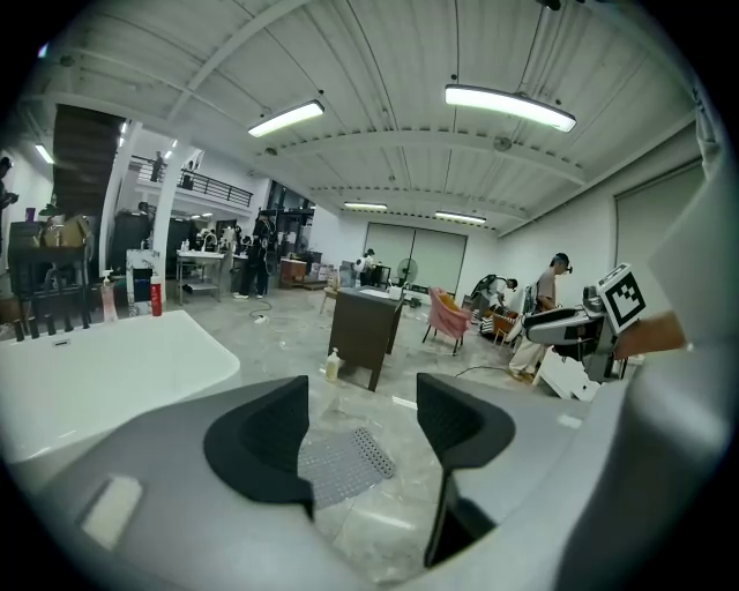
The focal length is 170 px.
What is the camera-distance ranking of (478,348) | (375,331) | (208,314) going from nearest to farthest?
(375,331), (208,314), (478,348)

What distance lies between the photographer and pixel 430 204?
412.7 cm

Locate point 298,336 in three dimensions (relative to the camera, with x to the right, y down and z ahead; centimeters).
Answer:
(-79.4, 55.0, 201.6)

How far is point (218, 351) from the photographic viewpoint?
55.7 centimetres

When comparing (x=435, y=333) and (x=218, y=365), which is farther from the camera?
(x=435, y=333)

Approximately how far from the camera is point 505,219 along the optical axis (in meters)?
3.70

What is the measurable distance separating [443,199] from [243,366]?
449.3 centimetres

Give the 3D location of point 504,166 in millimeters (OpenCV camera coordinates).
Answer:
(2117, -1887, 1855)

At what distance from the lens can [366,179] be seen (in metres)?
3.52

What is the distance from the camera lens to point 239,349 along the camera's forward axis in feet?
4.76

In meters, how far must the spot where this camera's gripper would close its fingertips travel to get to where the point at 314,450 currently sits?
1.04

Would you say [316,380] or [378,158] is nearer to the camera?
[316,380]

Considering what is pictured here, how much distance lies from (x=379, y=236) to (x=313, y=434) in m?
5.33

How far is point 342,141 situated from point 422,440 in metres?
3.46

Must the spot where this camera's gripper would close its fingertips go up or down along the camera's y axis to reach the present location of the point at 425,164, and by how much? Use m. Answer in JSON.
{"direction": "up", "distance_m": 2.231}

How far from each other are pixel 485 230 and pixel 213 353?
20.515 ft

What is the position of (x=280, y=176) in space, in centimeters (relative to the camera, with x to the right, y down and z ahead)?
(-194.1, -269.4, 338.4)

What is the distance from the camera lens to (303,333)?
2.15 metres

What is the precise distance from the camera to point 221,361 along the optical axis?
509 millimetres

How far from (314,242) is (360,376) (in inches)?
211.20

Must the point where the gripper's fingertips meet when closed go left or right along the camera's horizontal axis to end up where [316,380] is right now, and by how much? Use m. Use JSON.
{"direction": "left", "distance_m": 0.395}

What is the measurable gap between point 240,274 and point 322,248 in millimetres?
3195

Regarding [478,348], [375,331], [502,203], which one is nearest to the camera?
[375,331]

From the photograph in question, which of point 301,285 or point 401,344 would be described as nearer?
point 401,344

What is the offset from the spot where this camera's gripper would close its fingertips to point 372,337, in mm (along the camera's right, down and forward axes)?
(57, 290, 1157)

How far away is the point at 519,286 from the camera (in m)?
3.37

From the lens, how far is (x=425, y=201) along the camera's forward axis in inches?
143.10
